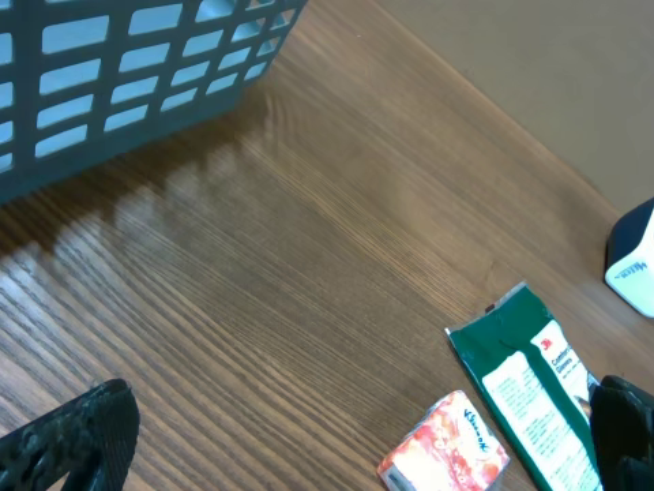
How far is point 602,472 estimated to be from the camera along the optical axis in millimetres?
83

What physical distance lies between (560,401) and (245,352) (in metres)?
0.25

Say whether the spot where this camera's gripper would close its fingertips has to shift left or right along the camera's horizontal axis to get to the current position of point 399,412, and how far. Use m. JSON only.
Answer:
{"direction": "right", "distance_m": 0.041}

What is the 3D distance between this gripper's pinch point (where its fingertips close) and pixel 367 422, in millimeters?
196

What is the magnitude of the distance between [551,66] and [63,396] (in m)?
0.60

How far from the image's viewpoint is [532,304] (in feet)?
1.28

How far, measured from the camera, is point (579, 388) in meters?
0.35

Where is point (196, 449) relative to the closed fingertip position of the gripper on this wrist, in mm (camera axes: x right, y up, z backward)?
(-73, -69, -135)

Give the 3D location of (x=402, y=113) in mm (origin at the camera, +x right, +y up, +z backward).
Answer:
(84, 144, -479)

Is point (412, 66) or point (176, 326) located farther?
point (412, 66)

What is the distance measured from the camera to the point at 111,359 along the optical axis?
0.24m

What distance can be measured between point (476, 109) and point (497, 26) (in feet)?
0.35

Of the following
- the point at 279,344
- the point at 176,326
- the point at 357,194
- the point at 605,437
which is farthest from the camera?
the point at 357,194

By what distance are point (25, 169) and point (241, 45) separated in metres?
0.15

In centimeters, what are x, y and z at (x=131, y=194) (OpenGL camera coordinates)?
(-12.2, 3.2, -29.0)

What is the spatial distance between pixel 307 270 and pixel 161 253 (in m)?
0.10

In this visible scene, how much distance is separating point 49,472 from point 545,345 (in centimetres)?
37.3

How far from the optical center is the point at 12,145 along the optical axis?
0.22 m

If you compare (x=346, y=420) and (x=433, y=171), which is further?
(x=433, y=171)

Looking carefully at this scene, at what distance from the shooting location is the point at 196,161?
32.6cm

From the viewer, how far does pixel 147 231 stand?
0.922 feet

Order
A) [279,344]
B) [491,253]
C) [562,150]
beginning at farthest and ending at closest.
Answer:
1. [562,150]
2. [491,253]
3. [279,344]

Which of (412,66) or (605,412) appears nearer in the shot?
(605,412)

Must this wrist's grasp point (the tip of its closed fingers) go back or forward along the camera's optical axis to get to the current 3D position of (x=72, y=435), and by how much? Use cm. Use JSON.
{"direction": "back", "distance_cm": 1.8}

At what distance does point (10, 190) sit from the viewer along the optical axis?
0.816 ft

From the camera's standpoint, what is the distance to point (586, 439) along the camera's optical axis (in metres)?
0.33

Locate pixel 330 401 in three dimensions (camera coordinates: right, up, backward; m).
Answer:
(0.003, -0.096, -0.272)
